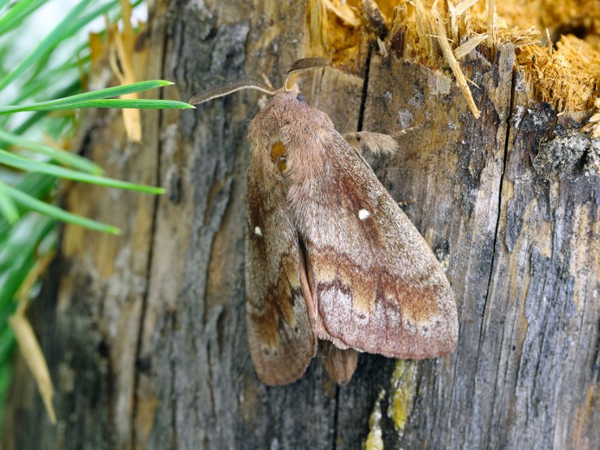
Euclidean the moth @ [331, 248]–the pale wood shaving @ [454, 62]: 2.5 cm
real distance the spot at pixel [523, 8] to the dry grass blade @ [34, 360]: 8.5 cm
depth at the dry grass blade @ [34, 360]: 12.0 cm
depth to the moth @ [331, 248]: 9.5 cm
depth reading for the pale wood shaving @ [454, 62]: 8.9 cm
Distance (the spot at pixel [261, 69], the spot at pixel [303, 204]): 1.8 cm
measured depth of the spot at pixel [261, 324]: 9.9 cm
